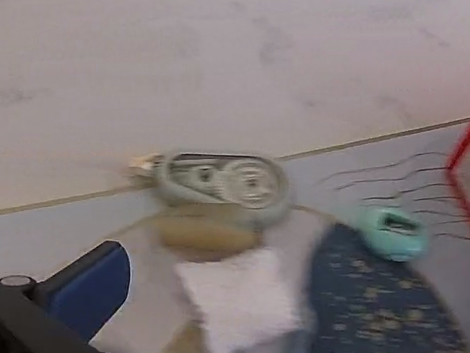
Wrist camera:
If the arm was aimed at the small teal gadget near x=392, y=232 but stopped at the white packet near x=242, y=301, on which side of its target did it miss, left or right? left
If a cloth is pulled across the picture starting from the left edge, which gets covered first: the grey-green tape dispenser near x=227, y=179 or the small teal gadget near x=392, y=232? the grey-green tape dispenser
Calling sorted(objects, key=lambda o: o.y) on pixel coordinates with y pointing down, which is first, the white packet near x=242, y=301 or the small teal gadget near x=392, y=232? the small teal gadget
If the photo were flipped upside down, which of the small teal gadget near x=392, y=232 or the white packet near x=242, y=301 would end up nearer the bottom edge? the small teal gadget
